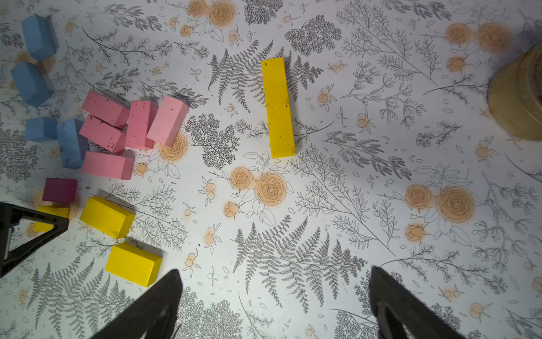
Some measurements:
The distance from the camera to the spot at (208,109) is 0.268 metres.
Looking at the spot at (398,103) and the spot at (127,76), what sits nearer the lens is the spot at (398,103).
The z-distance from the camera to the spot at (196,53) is 0.280 metres.
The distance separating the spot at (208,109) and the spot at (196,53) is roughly 0.084 metres.
